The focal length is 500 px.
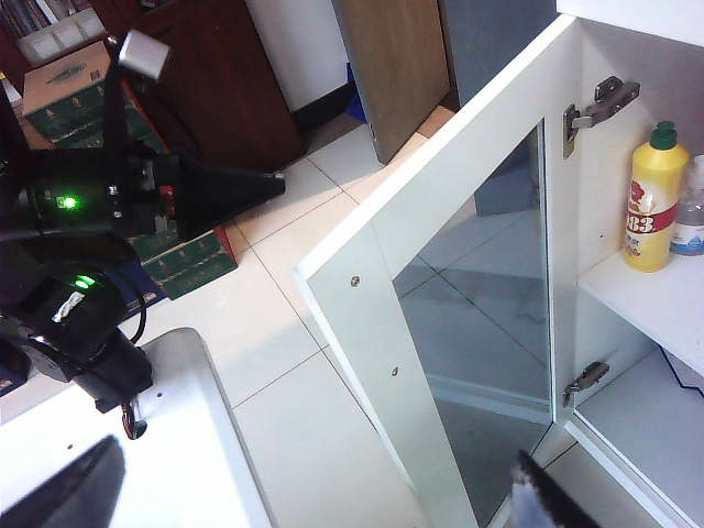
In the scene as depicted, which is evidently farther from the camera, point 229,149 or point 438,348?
point 229,149

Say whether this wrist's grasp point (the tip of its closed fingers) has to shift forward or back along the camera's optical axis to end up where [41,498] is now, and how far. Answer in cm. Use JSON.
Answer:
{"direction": "back", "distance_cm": 2.0}

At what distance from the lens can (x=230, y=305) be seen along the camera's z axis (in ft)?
5.323

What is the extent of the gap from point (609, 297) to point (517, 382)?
18.4 cm

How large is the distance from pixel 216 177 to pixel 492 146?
9.73 inches

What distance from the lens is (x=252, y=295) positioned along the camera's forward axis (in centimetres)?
162.7

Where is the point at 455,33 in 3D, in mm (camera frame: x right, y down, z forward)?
(232, -544, 1194)

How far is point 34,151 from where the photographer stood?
1.008ft

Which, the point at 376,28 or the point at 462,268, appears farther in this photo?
the point at 376,28

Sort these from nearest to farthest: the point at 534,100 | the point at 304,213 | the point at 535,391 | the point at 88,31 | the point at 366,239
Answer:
the point at 366,239
the point at 534,100
the point at 535,391
the point at 88,31
the point at 304,213

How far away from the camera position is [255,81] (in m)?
1.842

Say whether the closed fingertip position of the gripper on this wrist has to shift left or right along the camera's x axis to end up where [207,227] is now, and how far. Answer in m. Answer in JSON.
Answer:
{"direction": "left", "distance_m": 0.094}

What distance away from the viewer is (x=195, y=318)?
1626mm

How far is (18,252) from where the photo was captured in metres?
0.338

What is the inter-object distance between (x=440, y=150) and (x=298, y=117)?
1889mm

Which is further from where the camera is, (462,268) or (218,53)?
(218,53)

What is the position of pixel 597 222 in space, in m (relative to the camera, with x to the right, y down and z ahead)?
(0.329, -0.054, 0.691)

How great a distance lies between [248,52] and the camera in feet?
5.819

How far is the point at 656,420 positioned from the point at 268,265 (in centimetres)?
118.7

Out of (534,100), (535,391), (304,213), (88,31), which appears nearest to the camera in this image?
(534,100)

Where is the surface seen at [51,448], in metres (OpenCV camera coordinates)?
(-0.298, 0.180, 0.486)

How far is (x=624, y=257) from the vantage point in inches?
29.75

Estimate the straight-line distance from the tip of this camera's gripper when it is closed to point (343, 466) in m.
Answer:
1.133

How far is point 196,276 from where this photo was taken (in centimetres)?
170.2

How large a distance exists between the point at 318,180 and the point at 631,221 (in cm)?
142.9

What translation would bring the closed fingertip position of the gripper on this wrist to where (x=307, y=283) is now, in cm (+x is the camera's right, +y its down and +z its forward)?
(-2.5, -2.3, 23.7)

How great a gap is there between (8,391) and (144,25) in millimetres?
1208
